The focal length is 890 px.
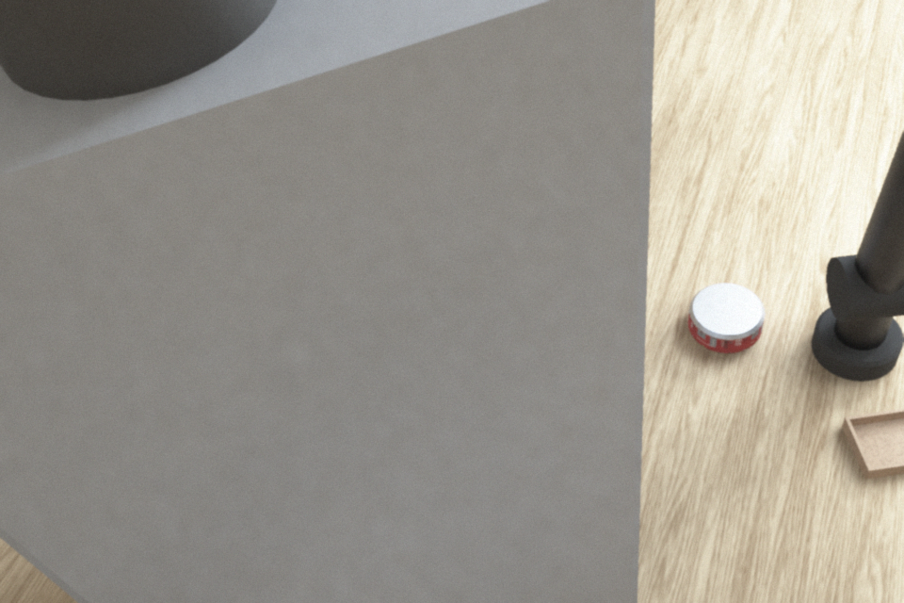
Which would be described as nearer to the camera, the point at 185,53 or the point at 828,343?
the point at 185,53

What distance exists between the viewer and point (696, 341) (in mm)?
1050

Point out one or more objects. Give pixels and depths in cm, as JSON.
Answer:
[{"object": "can", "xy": [726, 317], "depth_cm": 102.8}]

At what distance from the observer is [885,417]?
0.94 meters

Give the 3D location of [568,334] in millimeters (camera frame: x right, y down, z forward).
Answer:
(58, 17, 447)

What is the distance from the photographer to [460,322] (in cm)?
41.3

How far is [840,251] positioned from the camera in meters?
1.11

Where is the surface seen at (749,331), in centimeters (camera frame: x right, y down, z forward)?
(33.8, 3.4, 101.2)

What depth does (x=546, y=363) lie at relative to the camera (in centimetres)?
45.8

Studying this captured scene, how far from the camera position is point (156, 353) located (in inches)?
14.39

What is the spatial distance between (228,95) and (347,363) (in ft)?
0.49

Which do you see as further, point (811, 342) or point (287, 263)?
point (811, 342)

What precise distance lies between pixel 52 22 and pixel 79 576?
0.30 m

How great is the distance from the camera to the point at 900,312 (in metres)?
0.91

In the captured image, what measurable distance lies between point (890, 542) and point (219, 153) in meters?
0.81

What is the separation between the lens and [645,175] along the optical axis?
0.39 m

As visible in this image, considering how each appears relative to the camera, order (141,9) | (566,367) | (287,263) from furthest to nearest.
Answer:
1. (566,367)
2. (287,263)
3. (141,9)

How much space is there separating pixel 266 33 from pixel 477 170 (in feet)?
0.31
